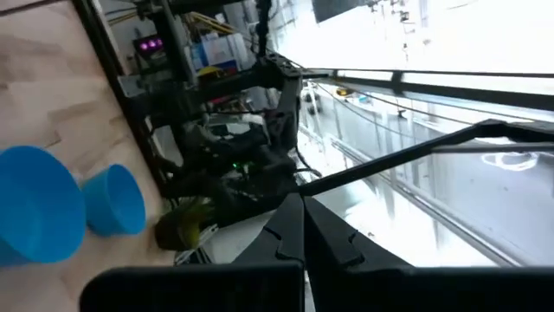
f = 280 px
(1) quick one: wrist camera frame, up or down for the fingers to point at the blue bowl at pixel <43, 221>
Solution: Down.
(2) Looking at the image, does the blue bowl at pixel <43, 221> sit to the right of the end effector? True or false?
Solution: False.
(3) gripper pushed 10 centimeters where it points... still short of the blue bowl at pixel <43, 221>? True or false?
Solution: True.
